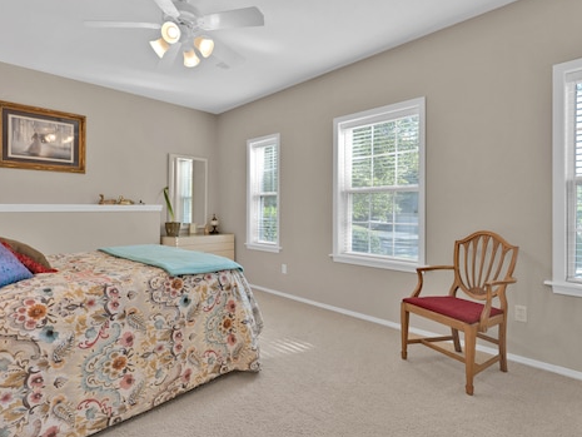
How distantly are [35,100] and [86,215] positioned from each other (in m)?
1.40

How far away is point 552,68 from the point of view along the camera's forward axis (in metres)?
2.49

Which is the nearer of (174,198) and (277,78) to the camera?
(277,78)

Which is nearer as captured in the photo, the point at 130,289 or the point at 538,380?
the point at 130,289

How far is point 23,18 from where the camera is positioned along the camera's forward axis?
2.68 m

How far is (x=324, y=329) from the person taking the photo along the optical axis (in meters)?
3.29

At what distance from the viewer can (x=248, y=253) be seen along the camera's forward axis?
5.05 meters

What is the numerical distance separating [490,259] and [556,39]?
5.36 ft

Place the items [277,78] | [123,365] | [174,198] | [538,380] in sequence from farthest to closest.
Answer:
[174,198] → [277,78] → [538,380] → [123,365]

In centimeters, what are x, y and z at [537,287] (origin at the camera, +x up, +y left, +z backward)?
(-49, -176, -259)

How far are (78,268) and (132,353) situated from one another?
2.47 ft

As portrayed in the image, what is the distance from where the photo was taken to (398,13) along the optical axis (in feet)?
9.08

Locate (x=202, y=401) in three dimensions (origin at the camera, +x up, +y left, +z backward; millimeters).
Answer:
(-1066, 526, -2030)

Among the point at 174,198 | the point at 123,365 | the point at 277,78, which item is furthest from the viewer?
the point at 174,198

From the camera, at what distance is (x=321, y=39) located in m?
3.17

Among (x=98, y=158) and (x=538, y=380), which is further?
(x=98, y=158)

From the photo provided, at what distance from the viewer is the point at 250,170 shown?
4975mm

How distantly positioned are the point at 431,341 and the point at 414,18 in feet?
8.43

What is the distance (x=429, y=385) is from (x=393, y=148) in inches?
82.8

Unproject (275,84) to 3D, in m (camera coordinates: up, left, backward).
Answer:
(1.68, 0.20, -4.29)

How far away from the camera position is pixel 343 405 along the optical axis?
2.04m

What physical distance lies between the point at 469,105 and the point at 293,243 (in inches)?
95.3

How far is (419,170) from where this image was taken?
320 centimetres
